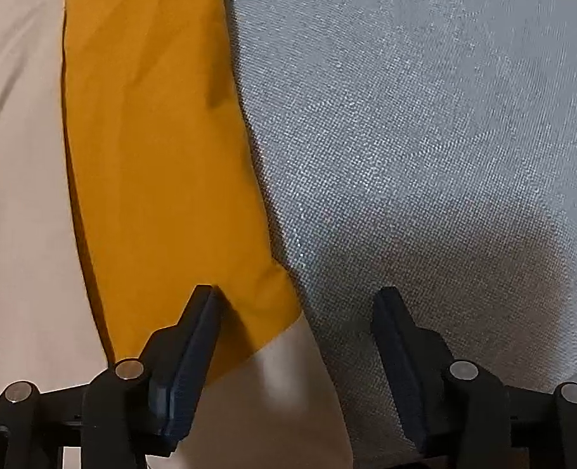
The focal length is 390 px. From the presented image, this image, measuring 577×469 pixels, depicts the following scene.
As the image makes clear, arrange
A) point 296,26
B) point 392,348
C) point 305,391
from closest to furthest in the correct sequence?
point 392,348, point 305,391, point 296,26

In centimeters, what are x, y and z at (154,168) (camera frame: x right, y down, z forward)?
(-4.9, -2.3, 13.5)

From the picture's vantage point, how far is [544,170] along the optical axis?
0.134 metres

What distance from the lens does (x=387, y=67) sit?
0.143 meters

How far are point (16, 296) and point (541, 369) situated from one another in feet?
0.729

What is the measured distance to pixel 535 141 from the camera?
0.135 meters

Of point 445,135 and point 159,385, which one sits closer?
point 159,385

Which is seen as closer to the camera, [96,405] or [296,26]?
[96,405]

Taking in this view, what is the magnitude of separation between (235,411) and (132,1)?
0.557 feet

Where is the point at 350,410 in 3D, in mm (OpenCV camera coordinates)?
(23, 66, 133)

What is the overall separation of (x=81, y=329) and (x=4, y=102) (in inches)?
4.56

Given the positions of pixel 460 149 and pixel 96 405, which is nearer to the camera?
pixel 96 405

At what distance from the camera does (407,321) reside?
0.327 ft

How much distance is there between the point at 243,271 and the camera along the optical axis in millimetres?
129

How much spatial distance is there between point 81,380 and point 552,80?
0.239 metres

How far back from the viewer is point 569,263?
5.11 inches

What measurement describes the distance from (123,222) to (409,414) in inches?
4.51

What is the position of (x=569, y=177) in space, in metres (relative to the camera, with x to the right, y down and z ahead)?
(0.118, -0.021, 0.132)

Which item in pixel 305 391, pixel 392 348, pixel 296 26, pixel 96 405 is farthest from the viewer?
pixel 296 26

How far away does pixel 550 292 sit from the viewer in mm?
130

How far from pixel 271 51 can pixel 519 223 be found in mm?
122

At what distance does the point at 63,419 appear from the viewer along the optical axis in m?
0.069

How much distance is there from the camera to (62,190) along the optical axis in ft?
0.461
